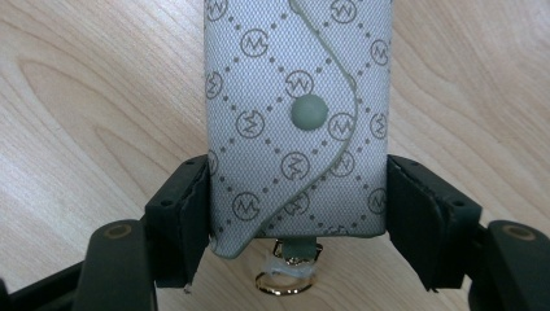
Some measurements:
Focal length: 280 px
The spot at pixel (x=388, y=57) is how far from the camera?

8 cm

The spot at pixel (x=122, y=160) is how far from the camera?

12 cm

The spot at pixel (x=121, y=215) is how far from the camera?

12 cm

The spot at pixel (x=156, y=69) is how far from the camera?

12 cm

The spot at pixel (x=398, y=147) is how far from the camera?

13 cm

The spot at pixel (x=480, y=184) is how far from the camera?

14 cm

